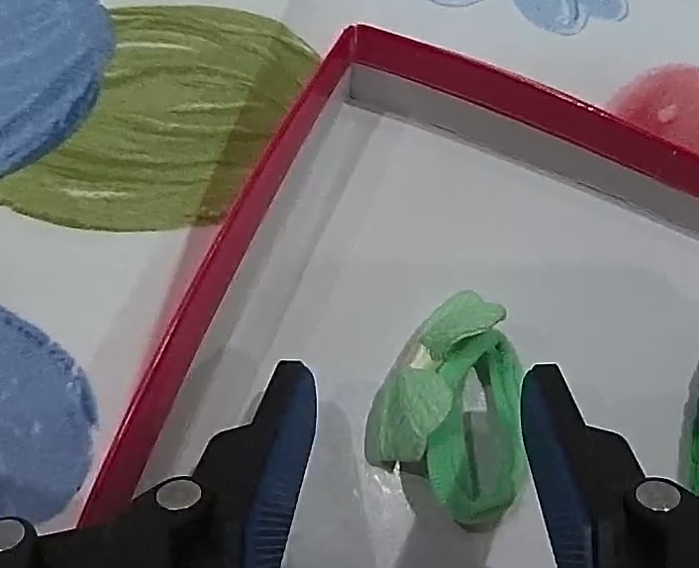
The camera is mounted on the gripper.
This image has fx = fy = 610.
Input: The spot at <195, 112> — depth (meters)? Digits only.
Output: 0.150
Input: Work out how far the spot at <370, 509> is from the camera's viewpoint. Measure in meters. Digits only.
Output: 0.129
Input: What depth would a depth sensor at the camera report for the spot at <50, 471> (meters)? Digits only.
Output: 0.117
